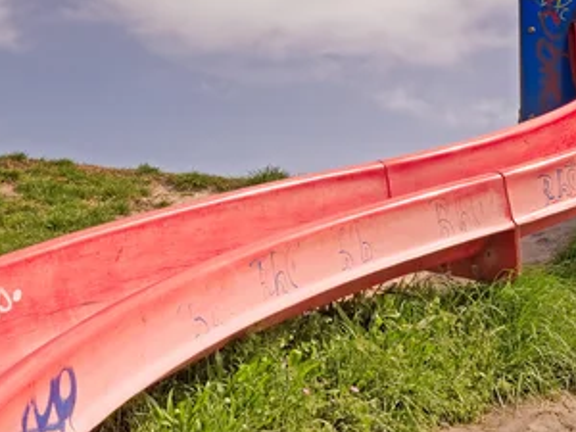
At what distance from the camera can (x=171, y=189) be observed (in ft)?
34.0

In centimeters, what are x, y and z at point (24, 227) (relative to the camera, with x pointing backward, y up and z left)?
(-909, -9, 208)

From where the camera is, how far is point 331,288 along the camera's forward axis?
5310 mm

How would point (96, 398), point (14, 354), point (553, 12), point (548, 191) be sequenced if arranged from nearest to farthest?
point (96, 398)
point (14, 354)
point (548, 191)
point (553, 12)

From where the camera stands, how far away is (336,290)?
5.41m

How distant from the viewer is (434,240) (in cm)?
574

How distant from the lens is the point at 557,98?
10183 mm

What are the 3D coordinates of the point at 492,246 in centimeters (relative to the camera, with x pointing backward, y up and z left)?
(-612, -17, -114)

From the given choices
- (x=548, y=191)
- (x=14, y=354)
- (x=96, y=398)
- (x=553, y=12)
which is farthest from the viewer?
(x=553, y=12)

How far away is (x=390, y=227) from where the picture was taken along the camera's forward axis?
18.4 feet

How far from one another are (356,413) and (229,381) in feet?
1.95

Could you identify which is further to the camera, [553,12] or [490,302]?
[553,12]

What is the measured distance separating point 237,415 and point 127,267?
4.17 ft

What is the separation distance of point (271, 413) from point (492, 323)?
1.58 meters

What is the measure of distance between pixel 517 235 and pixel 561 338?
616mm

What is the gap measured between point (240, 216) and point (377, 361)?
4.33ft

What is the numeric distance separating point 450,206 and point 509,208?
42cm

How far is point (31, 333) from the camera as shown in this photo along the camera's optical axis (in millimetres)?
5205

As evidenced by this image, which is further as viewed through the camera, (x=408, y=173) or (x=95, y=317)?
(x=408, y=173)

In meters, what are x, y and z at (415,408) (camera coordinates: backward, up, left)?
(-5.18, -0.89, -0.60)

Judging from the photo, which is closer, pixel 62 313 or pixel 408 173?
pixel 62 313

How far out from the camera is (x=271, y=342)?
17.0 ft

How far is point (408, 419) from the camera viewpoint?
16.8 feet
